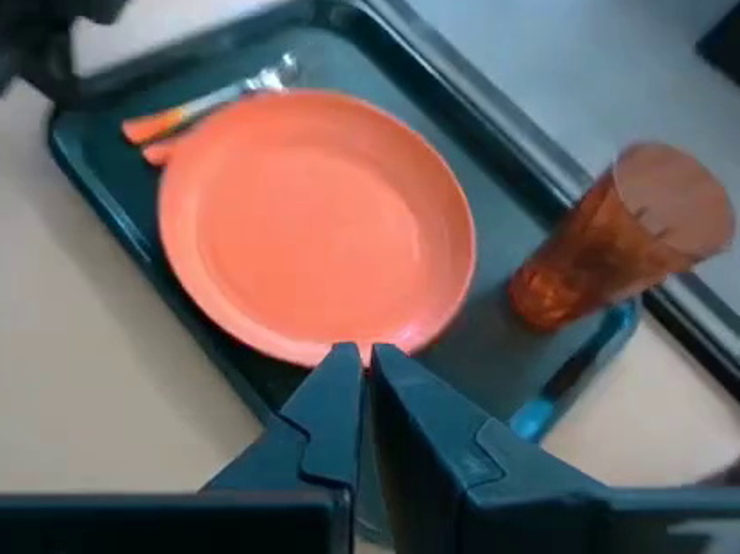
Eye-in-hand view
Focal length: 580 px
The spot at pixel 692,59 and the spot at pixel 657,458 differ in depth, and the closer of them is the spot at pixel 657,458.
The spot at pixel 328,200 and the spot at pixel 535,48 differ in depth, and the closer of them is the spot at pixel 328,200.
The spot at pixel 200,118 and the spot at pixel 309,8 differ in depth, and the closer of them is the spot at pixel 200,118.
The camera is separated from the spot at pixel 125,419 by 0.39 meters.
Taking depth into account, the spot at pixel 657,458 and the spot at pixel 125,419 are 0.41 meters apart.
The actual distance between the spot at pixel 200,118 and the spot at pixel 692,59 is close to 2.72 meters.
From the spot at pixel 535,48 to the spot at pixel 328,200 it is 2.15 meters.
